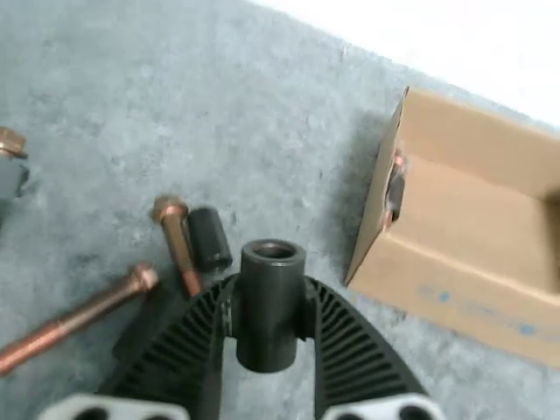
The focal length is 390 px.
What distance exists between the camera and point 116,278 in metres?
0.20

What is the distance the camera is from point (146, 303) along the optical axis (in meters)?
0.20

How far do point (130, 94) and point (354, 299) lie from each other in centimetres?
22.2

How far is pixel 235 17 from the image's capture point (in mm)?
414

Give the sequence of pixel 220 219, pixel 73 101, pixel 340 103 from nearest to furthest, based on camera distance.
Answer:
pixel 220 219 → pixel 73 101 → pixel 340 103

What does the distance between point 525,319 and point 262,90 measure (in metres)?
0.26

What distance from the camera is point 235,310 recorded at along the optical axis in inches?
4.72

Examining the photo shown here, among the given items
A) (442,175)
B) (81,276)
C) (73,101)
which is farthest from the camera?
(442,175)

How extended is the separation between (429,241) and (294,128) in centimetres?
13.6

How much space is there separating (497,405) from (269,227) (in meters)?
0.16

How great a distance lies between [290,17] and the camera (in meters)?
0.44

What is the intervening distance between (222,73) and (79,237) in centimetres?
19.4

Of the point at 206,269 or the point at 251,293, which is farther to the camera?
the point at 206,269

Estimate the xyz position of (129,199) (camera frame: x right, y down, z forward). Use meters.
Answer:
(-0.097, -0.006, 0.238)

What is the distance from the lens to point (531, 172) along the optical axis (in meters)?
0.31

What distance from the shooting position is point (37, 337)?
0.566 feet

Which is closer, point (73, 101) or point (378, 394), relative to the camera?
point (378, 394)

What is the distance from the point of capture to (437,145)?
1.036 ft

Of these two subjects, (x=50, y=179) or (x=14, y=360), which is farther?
(x=50, y=179)

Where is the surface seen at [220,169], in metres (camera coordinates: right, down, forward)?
(-0.048, -0.028, 0.270)

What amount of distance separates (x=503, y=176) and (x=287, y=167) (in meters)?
0.18

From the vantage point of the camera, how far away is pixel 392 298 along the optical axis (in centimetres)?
22.3

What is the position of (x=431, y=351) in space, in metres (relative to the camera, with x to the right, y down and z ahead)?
(0.077, 0.077, 0.218)
